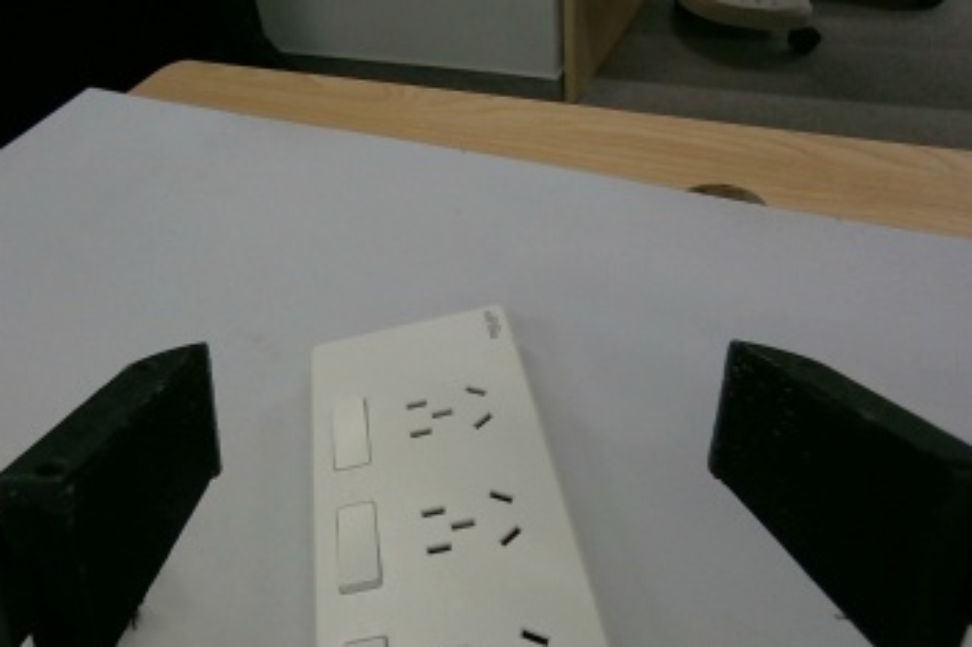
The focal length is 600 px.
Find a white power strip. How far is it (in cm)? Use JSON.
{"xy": [450, 576], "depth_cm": 18.5}
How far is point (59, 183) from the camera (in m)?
0.456
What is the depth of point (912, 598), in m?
0.066
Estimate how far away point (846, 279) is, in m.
0.256
